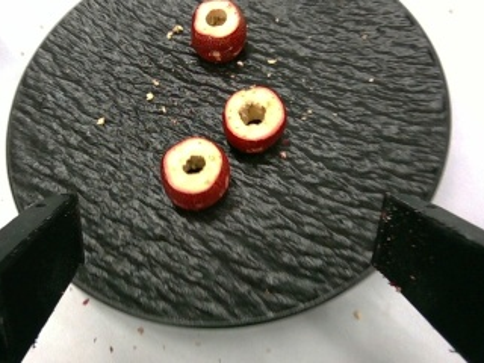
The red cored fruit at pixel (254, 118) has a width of 28 mm.
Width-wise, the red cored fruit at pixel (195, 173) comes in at 29 mm.
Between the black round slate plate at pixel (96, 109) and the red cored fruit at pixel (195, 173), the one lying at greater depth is the black round slate plate.
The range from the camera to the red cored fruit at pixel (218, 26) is 163 mm.
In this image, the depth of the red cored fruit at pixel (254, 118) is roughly 155 mm.
